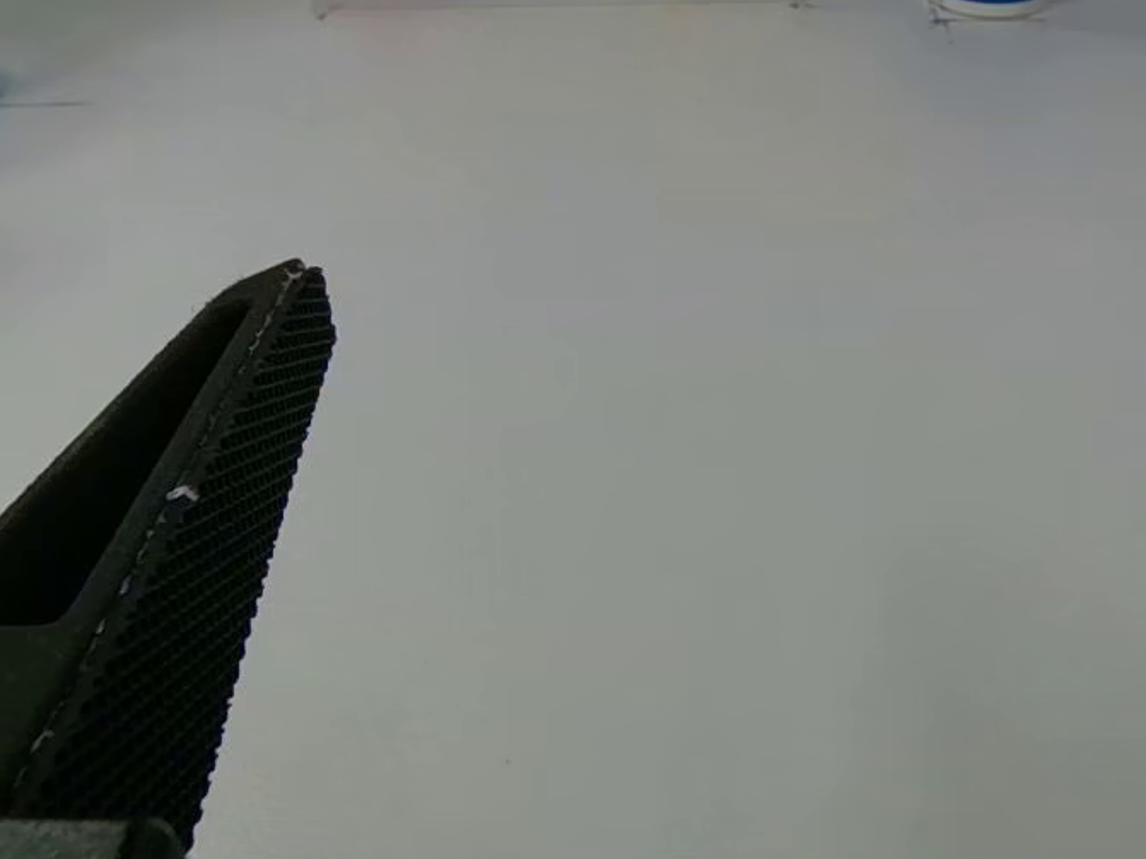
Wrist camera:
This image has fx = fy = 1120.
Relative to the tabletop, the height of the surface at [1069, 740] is 0.000 m.
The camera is 0.213 m above the tabletop.
